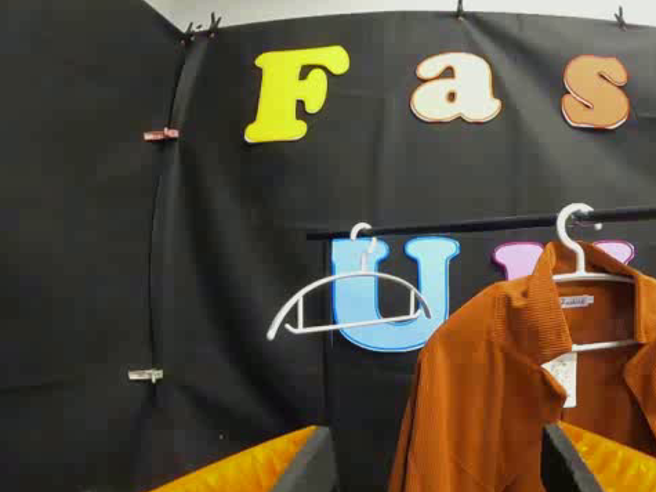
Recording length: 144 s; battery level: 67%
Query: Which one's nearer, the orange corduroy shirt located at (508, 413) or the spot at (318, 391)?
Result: the orange corduroy shirt located at (508, 413)
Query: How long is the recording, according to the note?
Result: 144 s
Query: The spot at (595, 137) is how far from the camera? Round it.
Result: 95 cm
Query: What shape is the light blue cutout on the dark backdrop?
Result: The letter U
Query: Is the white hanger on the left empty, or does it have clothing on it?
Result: The white hanger on the left is empty.
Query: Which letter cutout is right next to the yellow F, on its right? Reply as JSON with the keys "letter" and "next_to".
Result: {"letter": "a", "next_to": "F"}
